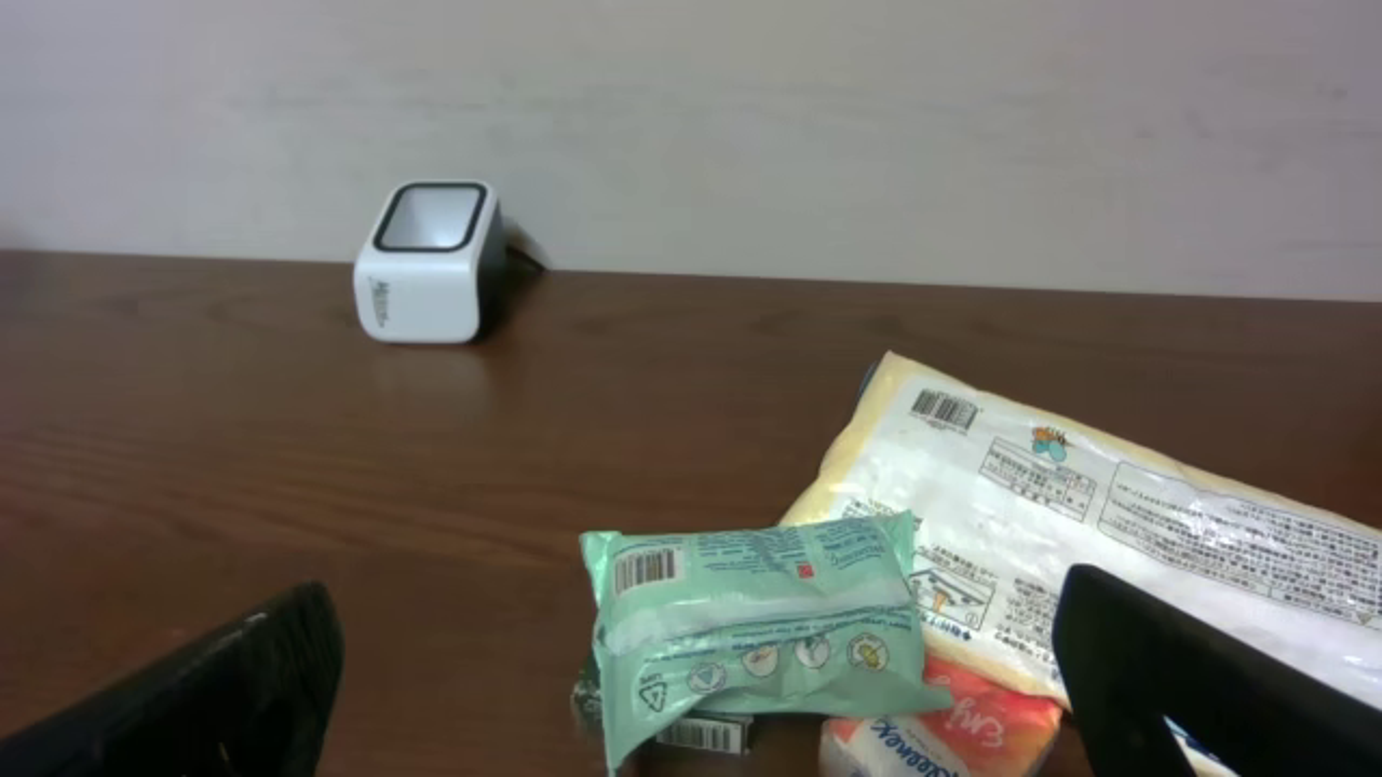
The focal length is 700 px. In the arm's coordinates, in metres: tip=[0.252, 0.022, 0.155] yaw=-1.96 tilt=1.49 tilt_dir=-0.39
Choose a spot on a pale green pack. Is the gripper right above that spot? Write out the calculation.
Pale green pack: pixel (756, 622)
Where the gripper would land: below the image
Error right in the image: about 0.022 m
Error up in the image: about 0.097 m
Image right, in the arm's axes = (cos(yaw), sin(yaw)) = (cos(-1.96), sin(-1.96)) = (-0.379, -0.925)
Image up, in the arm's axes = (-sin(yaw), cos(yaw)) = (0.925, -0.379)
Move = error right * image right + error up * image up = 0.022 * (-0.379, -0.925) + 0.097 * (0.925, -0.379) = (0.081, -0.057) m
Goal = tip + move = (0.252, 0.022) + (0.081, -0.057) = (0.333, -0.035) m
Length of the move = sqrt(0.081^2 + (-0.057)^2) = 0.099 m
Lined up (within 0.02 m)? 0.099 >= 0.02, so no
